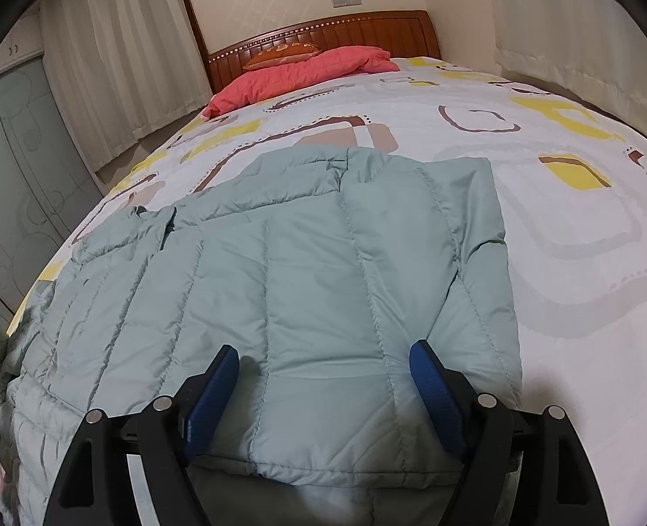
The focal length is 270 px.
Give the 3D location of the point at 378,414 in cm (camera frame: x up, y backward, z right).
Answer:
(-5.5, -8.5, 2.0)

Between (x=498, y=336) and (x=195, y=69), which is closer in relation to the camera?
(x=498, y=336)

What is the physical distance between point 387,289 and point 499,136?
0.282m

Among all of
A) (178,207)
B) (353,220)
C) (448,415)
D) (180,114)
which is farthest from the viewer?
(180,114)

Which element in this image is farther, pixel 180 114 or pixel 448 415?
pixel 180 114

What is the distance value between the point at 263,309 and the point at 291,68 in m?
1.211

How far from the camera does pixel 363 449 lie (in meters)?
0.075

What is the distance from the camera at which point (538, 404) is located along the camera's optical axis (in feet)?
0.243

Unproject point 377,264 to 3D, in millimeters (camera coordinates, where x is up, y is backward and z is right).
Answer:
(-1, -136, 28)

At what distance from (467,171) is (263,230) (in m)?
0.138

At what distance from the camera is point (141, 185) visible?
19.54 inches

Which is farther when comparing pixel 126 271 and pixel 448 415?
pixel 126 271

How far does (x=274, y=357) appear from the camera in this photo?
0.358 ft

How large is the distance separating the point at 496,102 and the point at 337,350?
550mm

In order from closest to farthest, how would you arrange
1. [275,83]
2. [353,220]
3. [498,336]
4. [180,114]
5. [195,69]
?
1. [498,336]
2. [353,220]
3. [275,83]
4. [195,69]
5. [180,114]

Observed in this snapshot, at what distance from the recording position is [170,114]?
1372 mm

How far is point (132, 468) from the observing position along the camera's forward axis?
71 mm

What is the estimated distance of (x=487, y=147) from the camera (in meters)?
0.232

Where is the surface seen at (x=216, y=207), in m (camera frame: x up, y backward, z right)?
(0.049, -0.213, -0.091)

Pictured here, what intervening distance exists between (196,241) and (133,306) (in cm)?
6.9

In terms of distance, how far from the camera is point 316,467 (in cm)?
7.1

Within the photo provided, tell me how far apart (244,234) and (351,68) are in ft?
3.488

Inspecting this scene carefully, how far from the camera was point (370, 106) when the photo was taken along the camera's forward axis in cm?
42.0
